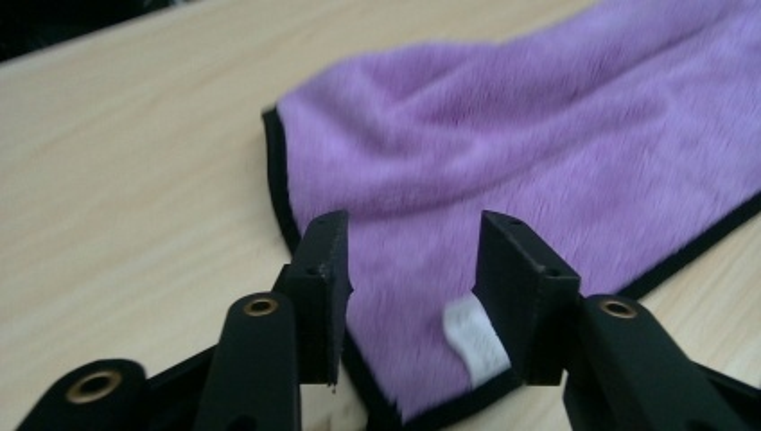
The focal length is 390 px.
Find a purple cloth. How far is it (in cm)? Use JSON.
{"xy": [580, 128], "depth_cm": 21.5}
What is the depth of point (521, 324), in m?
0.077
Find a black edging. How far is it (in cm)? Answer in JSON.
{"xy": [451, 412], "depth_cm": 14.0}
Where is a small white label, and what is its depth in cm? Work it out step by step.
Location: (469, 331)
Opposite edges: (455, 302), (491, 376)
Span in pixels = sqrt((491 - 455)^2 + (376 - 302)^2) = 82 px
True span: about 3.1 cm
Depth = focal length * true span / span in pixels = 390 * 3.1 / 82 = 14.7 cm
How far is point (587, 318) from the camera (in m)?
0.065
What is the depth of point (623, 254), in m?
0.174
